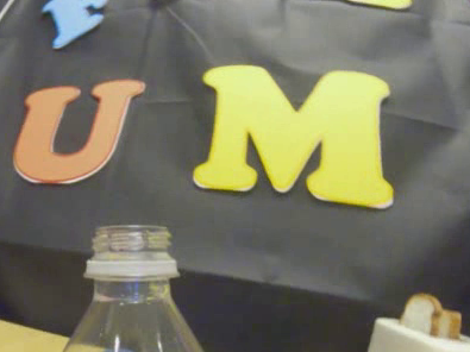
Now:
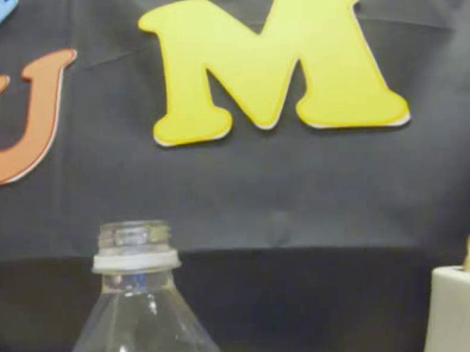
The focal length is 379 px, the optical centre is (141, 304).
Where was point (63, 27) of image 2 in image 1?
[137, 58]
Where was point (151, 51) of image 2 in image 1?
[208, 104]
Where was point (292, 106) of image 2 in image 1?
[304, 177]
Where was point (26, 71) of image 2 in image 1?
[96, 90]
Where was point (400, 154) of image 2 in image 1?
[376, 229]
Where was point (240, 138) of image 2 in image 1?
[259, 194]
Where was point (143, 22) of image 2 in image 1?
[207, 76]
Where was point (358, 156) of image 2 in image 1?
[344, 225]
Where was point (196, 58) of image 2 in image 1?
[242, 121]
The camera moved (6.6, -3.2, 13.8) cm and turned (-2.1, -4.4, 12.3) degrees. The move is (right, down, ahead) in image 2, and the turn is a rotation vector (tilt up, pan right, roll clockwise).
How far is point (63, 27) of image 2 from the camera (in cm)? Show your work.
Match in image 1: (137, 58)
Lens distortion: too large to triangulate
Estimated depth: about 55.3 cm
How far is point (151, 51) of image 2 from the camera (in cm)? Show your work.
Match in image 1: (208, 104)
Lens distortion: too large to triangulate
Estimated depth: about 47.9 cm
